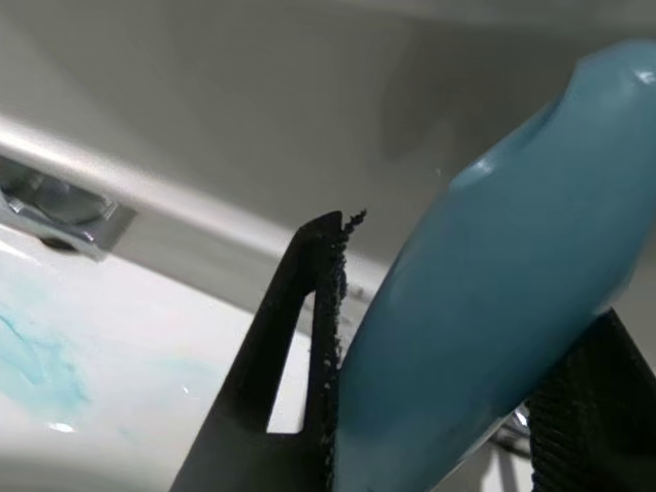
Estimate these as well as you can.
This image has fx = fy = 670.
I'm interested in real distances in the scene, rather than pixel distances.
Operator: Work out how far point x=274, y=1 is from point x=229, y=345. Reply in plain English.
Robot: Roughly 0.104 m.
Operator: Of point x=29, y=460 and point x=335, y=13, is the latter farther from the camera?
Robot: no
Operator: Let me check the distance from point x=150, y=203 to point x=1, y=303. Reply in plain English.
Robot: Best guess: 0.062 m.
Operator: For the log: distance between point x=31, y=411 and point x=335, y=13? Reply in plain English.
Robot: I get 0.131 m.
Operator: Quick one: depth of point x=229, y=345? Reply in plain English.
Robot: About 0.184 m.
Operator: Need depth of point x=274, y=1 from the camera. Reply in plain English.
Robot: I'd estimate 0.105 m.
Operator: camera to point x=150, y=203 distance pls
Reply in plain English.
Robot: Around 0.160 m.
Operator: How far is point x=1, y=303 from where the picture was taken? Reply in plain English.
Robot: 0.189 m.
